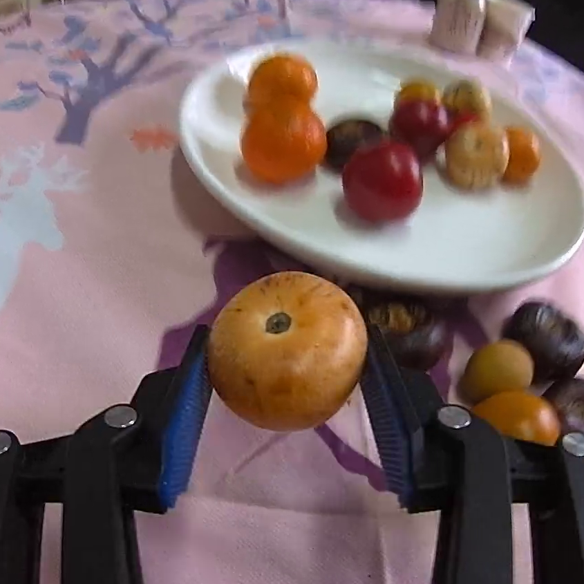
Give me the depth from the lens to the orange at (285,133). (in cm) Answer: I'd say 20.8 cm.
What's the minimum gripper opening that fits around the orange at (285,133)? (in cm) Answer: About 4.5 cm.
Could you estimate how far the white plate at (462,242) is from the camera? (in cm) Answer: 21.3 cm, roughly.
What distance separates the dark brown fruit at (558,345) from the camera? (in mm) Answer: Depth: 153 mm.
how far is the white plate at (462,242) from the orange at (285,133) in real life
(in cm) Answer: approx 10.9 cm
